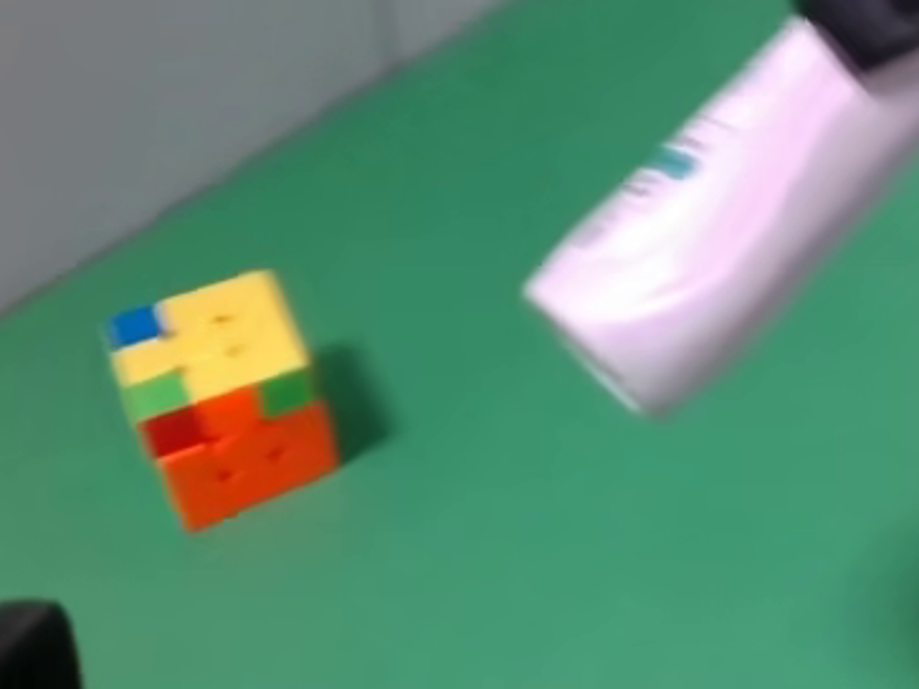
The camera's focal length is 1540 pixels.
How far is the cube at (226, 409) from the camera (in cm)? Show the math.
Real size: about 6.9 cm
Endpoints: (185, 296), (261, 502)
Size in pixels = sqrt((261 - 185)^2 + (502 - 296)^2) = 220 px
Depth = focal length * real size / size in pixels = 1540 * 6.9 / 220 = 48.3 cm
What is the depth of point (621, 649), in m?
0.444
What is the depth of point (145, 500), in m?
0.491
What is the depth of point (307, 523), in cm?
48.1
